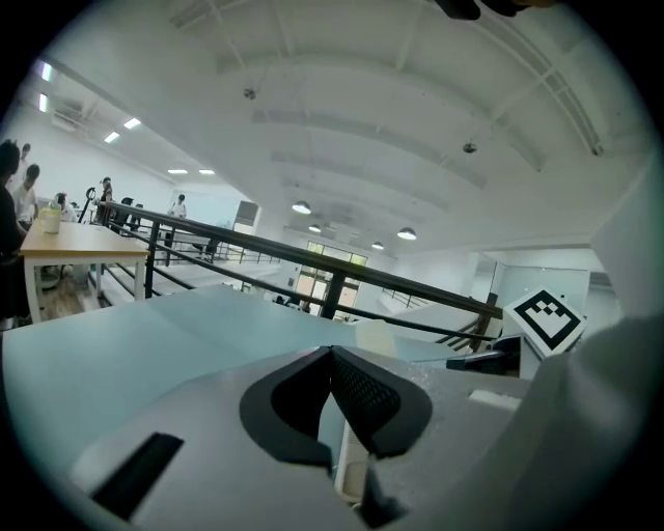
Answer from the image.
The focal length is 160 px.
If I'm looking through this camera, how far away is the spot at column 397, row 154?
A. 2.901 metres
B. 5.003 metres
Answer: A
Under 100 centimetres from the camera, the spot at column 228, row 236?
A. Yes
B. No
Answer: A
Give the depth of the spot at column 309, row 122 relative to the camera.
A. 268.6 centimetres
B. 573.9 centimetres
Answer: A
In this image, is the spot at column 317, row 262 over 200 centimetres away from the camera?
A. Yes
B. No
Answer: B
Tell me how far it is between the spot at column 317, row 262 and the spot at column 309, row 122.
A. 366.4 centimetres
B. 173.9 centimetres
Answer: A
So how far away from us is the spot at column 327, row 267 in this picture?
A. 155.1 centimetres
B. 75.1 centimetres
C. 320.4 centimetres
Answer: B
